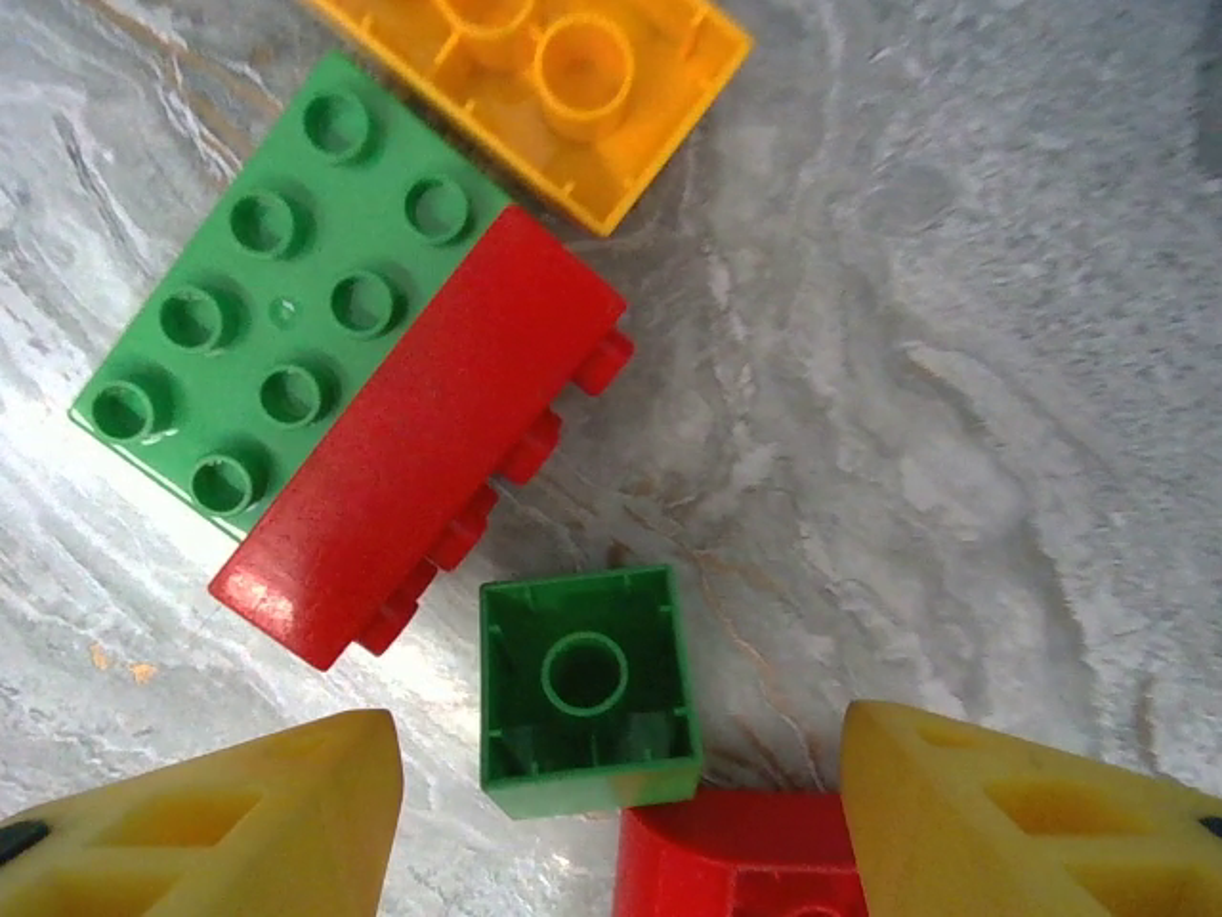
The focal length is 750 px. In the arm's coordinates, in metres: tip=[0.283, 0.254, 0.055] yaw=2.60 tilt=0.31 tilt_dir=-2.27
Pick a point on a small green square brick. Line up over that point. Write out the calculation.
Small green square brick: pixel (587, 692)
Where the gripper would land: (613, 666)
Offset right in the image: about -0.004 m
Offset up in the image: about -0.005 m
Image right, in the arm's axes = (cos(yaw), sin(yaw)) = (cos(2.60), sin(2.60)) = (-0.857, 0.516)
Image up, in the arm's axes = (-sin(yaw), cos(yaw)) = (-0.516, -0.857)
Move = offset right * image right + offset up * image up = -0.004 * (-0.857, 0.516) + (-0.005) * (-0.516, -0.857) = (0.006, 0.002) m
Target = tip + move = (0.283, 0.254) + (0.006, 0.002) = (0.289, 0.256) m
Length of the move = sqrt(0.006^2 + 0.002^2) = 0.006 m
Lined up before the move (within 0.02 m)? 0.006 < 0.02, so yes
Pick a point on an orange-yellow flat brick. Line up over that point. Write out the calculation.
Orange-yellow flat brick: pixel (554, 77)
Where the gripper would land: (613, 666)
Offset right in the image: about -0.006 m
Offset up in the image: about 0.085 m
Image right, in the arm's axes = (cos(yaw), sin(yaw)) = (cos(2.60), sin(2.60)) = (-0.857, 0.516)
Image up, in the arm's axes = (-sin(yaw), cos(yaw)) = (-0.516, -0.857)
Move = offset right * image right + offset up * image up = -0.006 * (-0.857, 0.516) + 0.085 * (-0.516, -0.857) = (-0.039, -0.076) m
Target = tip + move = (0.283, 0.254) + (-0.039, -0.076) = (0.244, 0.178) m
Length of the move = sqrt((-0.039)^2 + (-0.076)^2) = 0.085 m
Lined up before the move (within 0.02 m)? 0.085 >= 0.02, so no
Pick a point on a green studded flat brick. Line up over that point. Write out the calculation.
Green studded flat brick: pixel (230, 363)
Where the gripper would land: (613, 666)
Offset right in the image: about -0.052 m
Offset up in the image: about 0.048 m
Image right, in the arm's axes = (cos(yaw), sin(yaw)) = (cos(2.60), sin(2.60)) = (-0.857, 0.516)
Image up, in the arm's axes = (-sin(yaw), cos(yaw)) = (-0.516, -0.857)
Move = offset right * image right + offset up * image up = -0.052 * (-0.857, 0.516) + 0.048 * (-0.516, -0.857) = (0.020, -0.068) m
Target = tip + move = (0.283, 0.254) + (0.020, -0.068) = (0.303, 0.186) m
Length of the move = sqrt(0.020^2 + (-0.068)^2) = 0.071 m
Lined up before the move (within 0.02 m)? 0.071 >= 0.02, so no
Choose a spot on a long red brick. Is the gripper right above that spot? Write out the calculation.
Long red brick: pixel (411, 459)
Where the gripper would land: (613, 666)
Offset right in the image: about -0.025 m
Offset up in the image: about 0.036 m
Image right, in the arm's axes = (cos(yaw), sin(yaw)) = (cos(2.60), sin(2.60)) = (-0.857, 0.516)
Image up, in the arm's axes = (-sin(yaw), cos(yaw)) = (-0.516, -0.857)
Move = offset right * image right + offset up * image up = -0.025 * (-0.857, 0.516) + 0.036 * (-0.516, -0.857) = (0.003, -0.044) m
Target = tip + move = (0.283, 0.254) + (0.003, -0.044) = (0.286, 0.210) m
Length of the move = sqrt(0.003^2 + (-0.044)^2) = 0.044 m
Lined up (within 0.02 m)? 0.044 >= 0.02, so no
